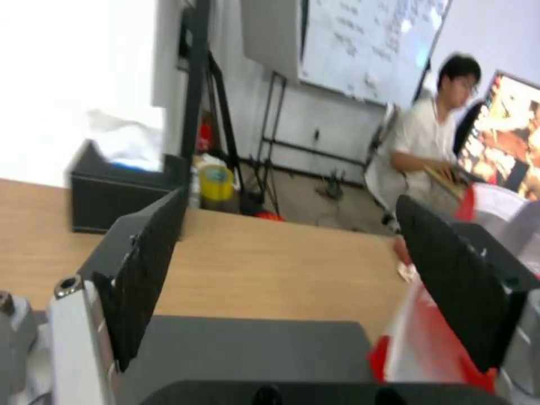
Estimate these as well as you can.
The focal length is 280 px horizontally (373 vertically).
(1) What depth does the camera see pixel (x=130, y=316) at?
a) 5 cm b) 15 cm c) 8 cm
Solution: c) 8 cm
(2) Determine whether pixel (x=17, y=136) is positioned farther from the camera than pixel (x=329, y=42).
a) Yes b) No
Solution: b) No
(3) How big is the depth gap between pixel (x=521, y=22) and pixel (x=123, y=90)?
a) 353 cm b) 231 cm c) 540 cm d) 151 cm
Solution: b) 231 cm
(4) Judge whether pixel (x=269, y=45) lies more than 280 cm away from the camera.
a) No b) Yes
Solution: a) No
